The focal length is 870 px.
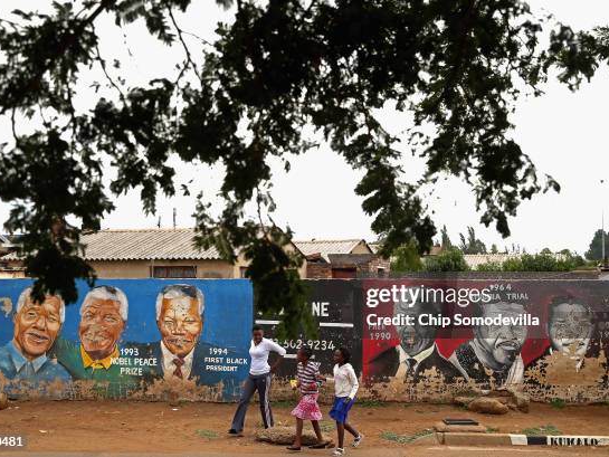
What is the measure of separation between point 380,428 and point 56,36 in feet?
30.2

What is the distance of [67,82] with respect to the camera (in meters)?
6.93

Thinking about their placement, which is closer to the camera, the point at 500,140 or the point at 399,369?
the point at 500,140

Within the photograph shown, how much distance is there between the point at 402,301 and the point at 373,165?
7629 mm

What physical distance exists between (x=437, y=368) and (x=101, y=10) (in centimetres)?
1071

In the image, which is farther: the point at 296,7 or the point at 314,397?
the point at 314,397

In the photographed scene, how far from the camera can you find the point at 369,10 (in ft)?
23.5

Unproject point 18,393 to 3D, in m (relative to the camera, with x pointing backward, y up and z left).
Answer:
(-16.17, -3.11, 5.37)

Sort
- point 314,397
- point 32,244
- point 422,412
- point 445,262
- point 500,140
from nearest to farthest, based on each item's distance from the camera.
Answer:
point 32,244
point 500,140
point 314,397
point 422,412
point 445,262

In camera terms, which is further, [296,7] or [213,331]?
[213,331]

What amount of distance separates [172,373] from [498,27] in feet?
32.3

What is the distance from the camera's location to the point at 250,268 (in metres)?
6.83

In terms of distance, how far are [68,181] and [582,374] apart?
11.8 meters

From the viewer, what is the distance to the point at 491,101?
29.8 ft

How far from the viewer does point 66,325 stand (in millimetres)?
16263

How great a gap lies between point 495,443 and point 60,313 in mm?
8390

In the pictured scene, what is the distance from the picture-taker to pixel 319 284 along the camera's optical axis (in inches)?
633

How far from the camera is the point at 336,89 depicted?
7.97 meters

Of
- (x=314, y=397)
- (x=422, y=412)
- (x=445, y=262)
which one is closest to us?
(x=314, y=397)

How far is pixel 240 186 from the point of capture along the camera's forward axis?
23.5 ft

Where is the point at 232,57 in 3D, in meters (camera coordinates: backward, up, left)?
(-7.37, 1.46, 0.61)

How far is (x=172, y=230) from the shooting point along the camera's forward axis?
32.0 metres

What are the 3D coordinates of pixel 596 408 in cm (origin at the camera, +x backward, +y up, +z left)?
(-1553, -321, -521)
